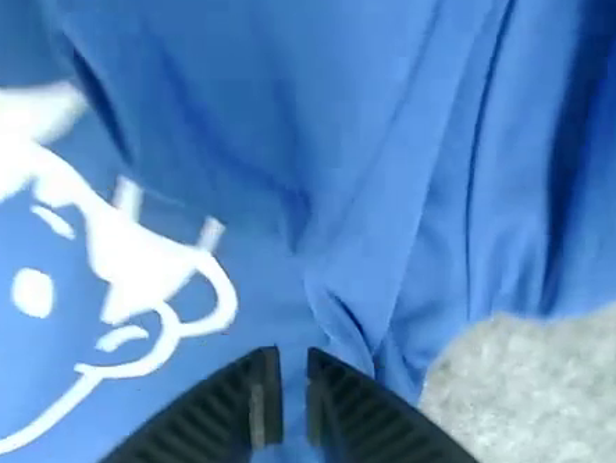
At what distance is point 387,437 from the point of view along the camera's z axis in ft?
0.333

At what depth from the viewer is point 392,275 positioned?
0.152 meters

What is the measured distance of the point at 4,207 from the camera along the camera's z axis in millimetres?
150

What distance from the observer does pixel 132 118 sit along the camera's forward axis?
0.141 meters

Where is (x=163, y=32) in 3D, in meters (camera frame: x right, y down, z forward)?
(-0.032, -0.044, 0.143)

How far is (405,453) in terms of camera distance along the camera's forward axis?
0.316ft

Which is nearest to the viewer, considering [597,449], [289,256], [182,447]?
[182,447]

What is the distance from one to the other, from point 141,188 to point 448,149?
2.89 inches

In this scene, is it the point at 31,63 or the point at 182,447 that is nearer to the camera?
the point at 182,447

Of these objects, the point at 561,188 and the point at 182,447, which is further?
the point at 561,188

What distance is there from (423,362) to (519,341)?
0.091 ft

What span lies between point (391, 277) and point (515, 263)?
3.2 cm

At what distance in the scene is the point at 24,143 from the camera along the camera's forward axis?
0.474 feet

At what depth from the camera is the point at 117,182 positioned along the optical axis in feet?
0.493

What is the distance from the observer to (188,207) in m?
0.154

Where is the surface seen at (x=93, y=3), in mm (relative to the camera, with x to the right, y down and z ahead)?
(-45, -48, 137)

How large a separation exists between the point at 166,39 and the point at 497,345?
118mm
